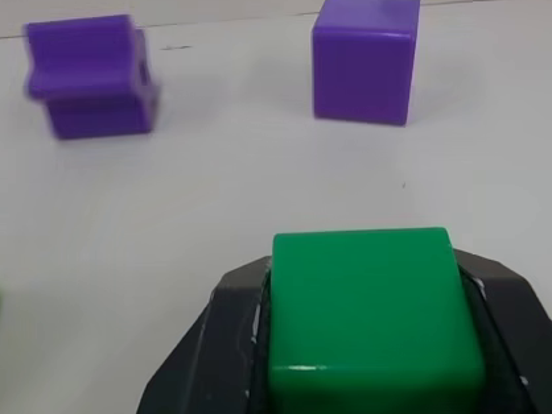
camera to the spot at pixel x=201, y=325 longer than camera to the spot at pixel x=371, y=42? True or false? false
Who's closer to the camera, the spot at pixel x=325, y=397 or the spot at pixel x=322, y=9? the spot at pixel x=325, y=397
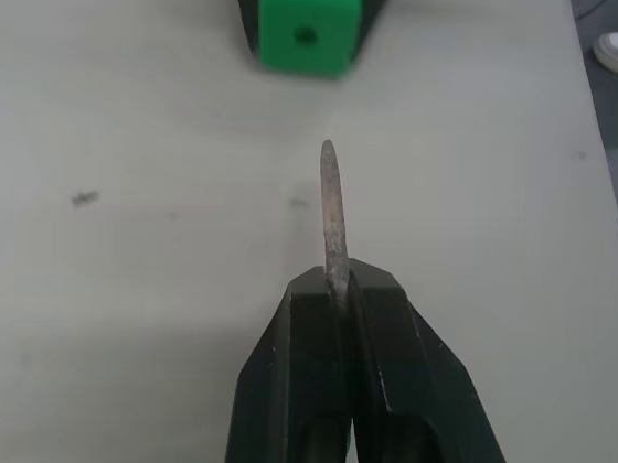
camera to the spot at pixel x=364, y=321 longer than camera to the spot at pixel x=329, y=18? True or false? false
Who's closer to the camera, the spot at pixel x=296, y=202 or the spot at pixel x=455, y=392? the spot at pixel x=455, y=392
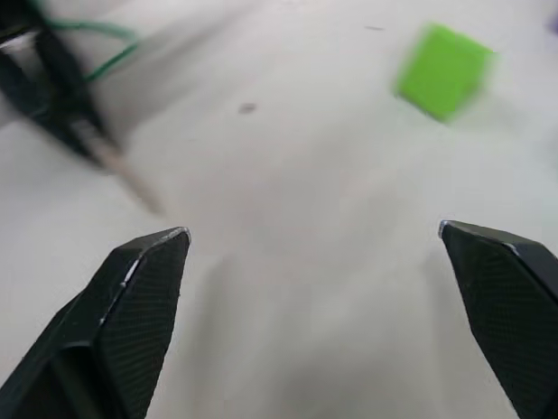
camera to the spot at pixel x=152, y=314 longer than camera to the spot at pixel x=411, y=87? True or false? false
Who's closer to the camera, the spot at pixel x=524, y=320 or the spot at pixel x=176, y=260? the spot at pixel x=524, y=320
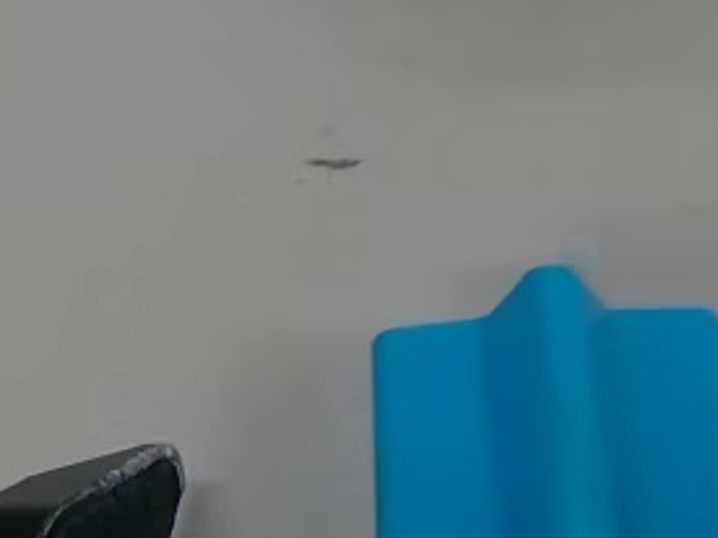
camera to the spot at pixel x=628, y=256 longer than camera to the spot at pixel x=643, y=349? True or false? true
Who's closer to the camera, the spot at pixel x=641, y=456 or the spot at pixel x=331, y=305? the spot at pixel x=641, y=456
